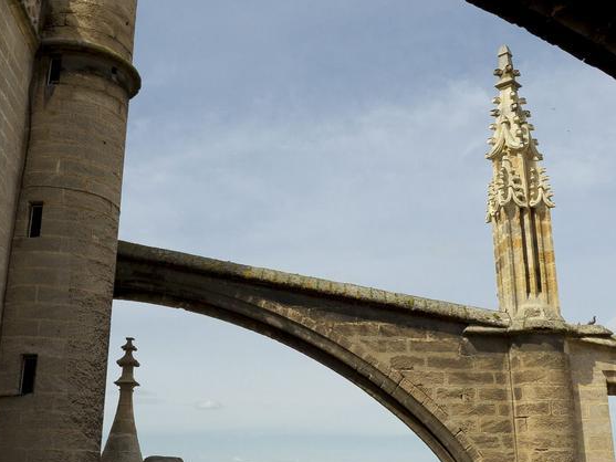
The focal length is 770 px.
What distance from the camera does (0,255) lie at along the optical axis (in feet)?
24.5

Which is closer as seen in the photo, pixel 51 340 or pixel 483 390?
pixel 51 340

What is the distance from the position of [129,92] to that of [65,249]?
236cm

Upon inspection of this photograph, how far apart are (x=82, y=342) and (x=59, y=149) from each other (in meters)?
2.10

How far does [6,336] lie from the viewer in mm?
7448

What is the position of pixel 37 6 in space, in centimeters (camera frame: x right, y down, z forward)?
(-294, -244, 829)

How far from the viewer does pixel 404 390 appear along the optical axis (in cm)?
963

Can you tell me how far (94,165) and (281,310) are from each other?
2.97m

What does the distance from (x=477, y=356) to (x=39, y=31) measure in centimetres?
645

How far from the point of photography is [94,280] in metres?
7.91

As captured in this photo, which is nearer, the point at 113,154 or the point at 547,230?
the point at 113,154

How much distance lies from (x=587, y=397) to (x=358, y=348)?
2873 millimetres

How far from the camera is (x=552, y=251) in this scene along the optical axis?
33.2 feet

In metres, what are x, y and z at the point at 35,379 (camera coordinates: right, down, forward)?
(-2.61, 1.43, 7.32)

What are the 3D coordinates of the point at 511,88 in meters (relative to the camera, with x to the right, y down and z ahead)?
(2.96, -2.07, 11.20)

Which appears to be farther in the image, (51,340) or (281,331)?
(281,331)

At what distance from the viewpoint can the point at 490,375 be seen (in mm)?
9617

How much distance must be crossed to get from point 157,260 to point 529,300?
4.75m

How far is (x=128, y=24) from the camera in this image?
9.21 metres

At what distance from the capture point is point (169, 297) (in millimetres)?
9830

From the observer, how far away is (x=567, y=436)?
911cm
